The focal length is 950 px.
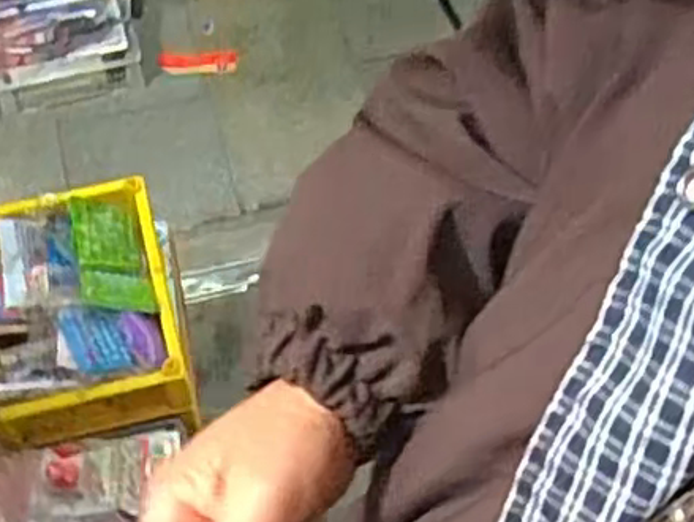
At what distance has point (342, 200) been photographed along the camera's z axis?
0.398m

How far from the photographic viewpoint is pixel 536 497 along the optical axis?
24.5cm

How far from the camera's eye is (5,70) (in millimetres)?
1703

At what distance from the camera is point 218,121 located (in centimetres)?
190.3

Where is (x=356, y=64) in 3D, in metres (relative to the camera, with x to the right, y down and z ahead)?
(0.019, -0.414, 2.017)

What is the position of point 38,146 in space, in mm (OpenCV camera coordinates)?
(-585, -217, 1796)

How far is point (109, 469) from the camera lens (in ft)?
3.526

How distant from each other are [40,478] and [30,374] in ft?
0.386

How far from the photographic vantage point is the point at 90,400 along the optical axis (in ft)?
3.426

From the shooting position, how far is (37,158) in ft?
5.928

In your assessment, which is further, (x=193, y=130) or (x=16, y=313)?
(x=193, y=130)

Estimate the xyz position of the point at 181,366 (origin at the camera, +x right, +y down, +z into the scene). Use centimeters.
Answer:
(-18.6, 11.7, 105.7)

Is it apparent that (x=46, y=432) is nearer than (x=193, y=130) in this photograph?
Yes

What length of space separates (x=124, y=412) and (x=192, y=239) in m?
0.511

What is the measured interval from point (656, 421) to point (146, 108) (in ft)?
5.609

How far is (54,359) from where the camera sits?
1.045 m

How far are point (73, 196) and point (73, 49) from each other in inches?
26.97

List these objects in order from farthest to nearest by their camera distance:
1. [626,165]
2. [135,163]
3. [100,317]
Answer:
[135,163] > [100,317] > [626,165]

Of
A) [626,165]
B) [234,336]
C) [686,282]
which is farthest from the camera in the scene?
[234,336]

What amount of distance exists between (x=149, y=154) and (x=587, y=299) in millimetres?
1624

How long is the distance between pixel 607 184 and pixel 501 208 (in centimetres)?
6.0

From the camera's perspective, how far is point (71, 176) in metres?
1.830

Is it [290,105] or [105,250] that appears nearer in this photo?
[105,250]
